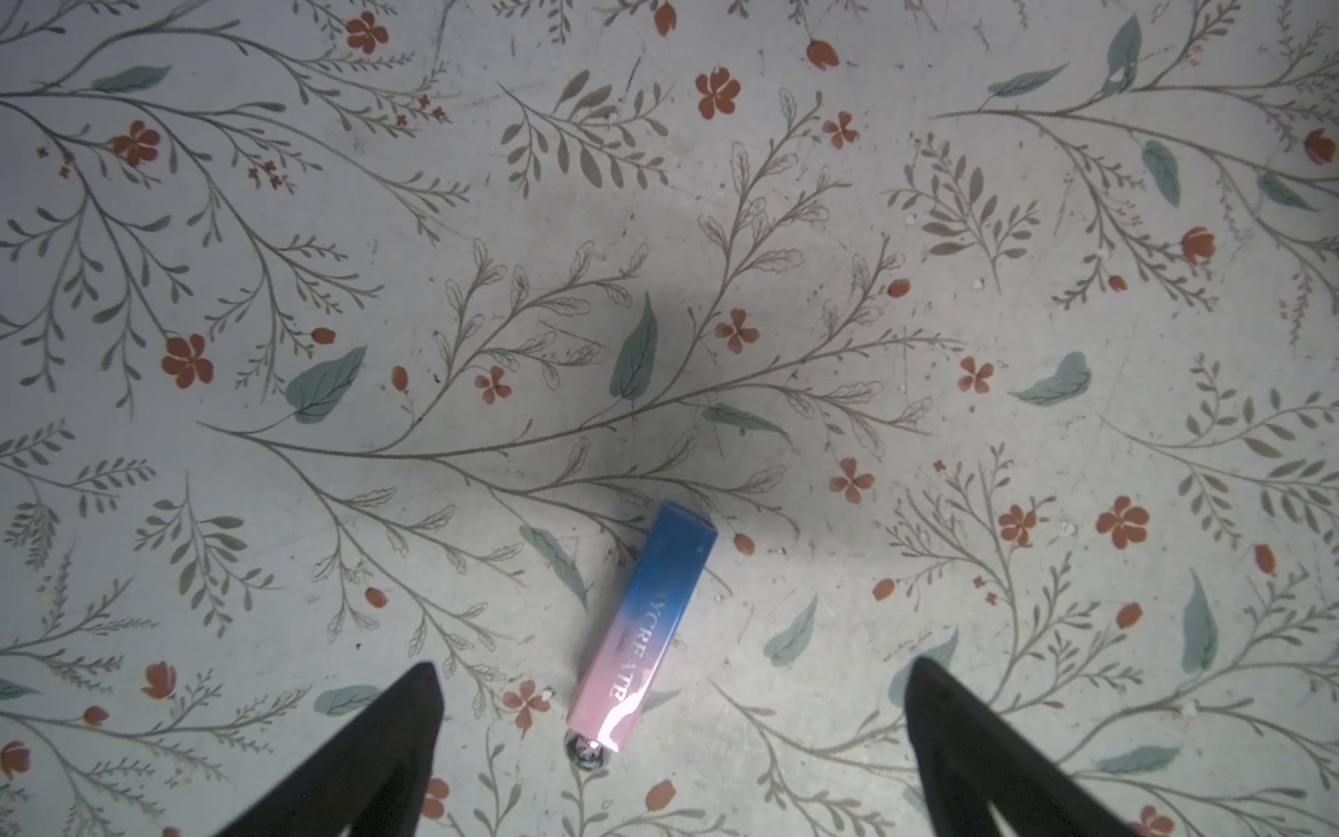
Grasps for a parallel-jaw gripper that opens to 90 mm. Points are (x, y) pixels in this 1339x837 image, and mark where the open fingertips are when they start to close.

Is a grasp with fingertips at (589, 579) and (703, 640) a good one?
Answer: Yes

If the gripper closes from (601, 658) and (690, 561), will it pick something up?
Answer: No

